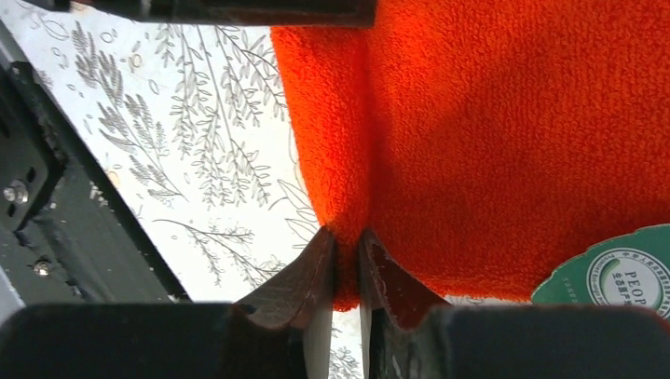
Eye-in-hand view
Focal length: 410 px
Is the spot at x=473, y=277 nearer the camera than the round green-and-white label at pixel x=644, y=277 is? Write 1 for yes and 0 for no. 0
Is the spot at x=149, y=76 nearer the camera than the spot at x=105, y=1 is? Write 1 for yes and 0 for no. 0
Is the spot at x=525, y=213 nearer the camera than the spot at x=232, y=233 is? Write 1 for yes and 0 for no. 1
Is the spot at x=389, y=131 nearer the camera than the spot at x=520, y=56 is? Write 1 for yes and 0 for no. 0
what's the real distance the spot at x=149, y=76 to the round green-and-white label at pixel x=644, y=277 21.6 cm.
How far is the spot at x=525, y=213 from the spot at x=520, y=56? 4.8 cm.
